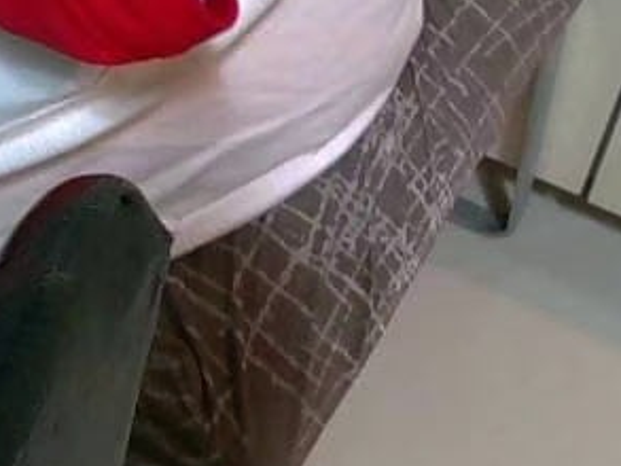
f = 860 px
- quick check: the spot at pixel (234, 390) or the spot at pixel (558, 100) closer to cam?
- The spot at pixel (234, 390)
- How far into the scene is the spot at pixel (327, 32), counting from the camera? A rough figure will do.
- 0.32 metres
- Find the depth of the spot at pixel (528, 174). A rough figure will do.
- 0.78 metres
